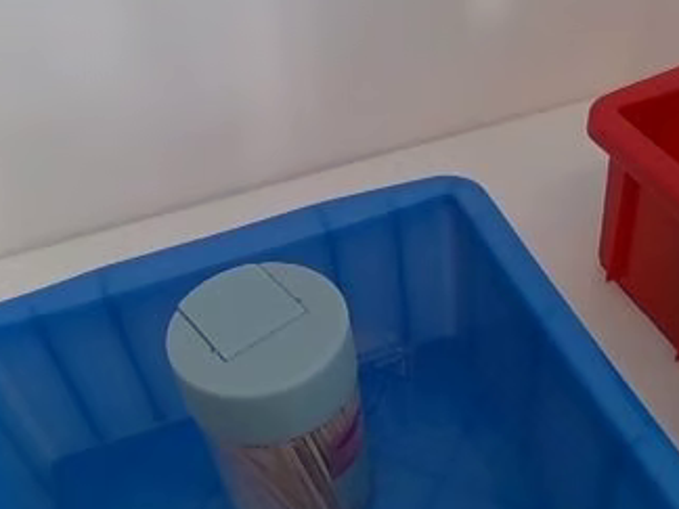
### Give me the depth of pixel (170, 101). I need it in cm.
36.4

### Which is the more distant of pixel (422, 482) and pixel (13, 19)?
pixel (13, 19)

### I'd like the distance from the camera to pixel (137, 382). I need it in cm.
27.8

